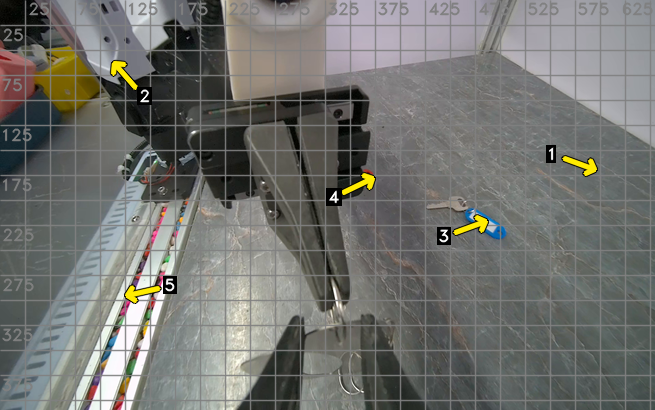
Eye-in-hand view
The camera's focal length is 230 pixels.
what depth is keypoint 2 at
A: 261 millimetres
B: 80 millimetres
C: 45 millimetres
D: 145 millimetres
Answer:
A
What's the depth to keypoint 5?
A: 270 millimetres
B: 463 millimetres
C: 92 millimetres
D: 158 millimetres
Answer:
A
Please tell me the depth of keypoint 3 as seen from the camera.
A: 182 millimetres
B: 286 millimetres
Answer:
B
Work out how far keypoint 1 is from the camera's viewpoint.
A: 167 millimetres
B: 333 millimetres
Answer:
B
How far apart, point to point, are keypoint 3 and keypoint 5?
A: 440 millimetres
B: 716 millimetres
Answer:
A
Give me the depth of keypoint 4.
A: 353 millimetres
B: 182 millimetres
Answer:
A
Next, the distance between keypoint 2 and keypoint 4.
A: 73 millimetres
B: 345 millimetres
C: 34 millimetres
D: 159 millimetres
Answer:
B
